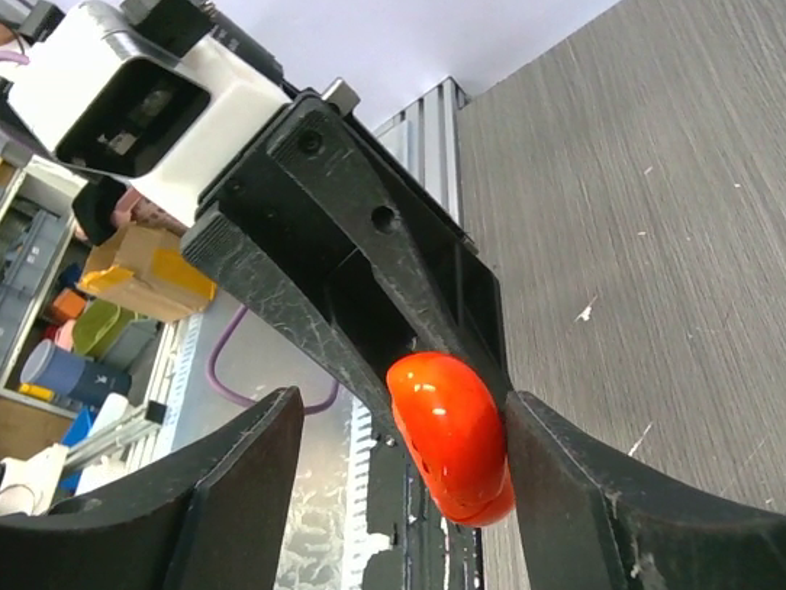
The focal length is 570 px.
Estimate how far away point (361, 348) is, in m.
0.191
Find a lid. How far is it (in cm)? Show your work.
Pixel: (38, 360)
Opposite edges: (25, 382), (51, 342)
Apparent size = √((51 − 25)² + (382 − 342)²) = 48 px
Actual size ≈ 22.9 cm
Distance = focal length × actual size ÷ apparent size = 570 × 22.9 ÷ 48 = 271.9 cm
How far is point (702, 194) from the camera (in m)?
0.384
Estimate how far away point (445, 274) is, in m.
0.212
